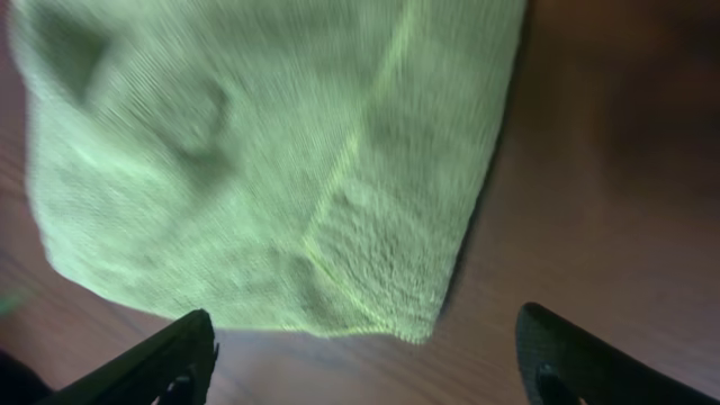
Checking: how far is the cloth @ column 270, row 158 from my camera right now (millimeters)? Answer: Roughly 159 mm from the viewpoint.
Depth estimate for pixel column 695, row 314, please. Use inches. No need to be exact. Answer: Roughly 5 in from the viewpoint.
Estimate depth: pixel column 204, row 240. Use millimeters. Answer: It's 186 mm away.
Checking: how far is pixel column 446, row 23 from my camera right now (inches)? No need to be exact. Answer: Roughly 5 in from the viewpoint.
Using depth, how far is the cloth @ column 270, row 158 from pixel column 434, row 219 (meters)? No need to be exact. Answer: Estimated: 0.07 m.
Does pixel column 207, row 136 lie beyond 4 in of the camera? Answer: yes
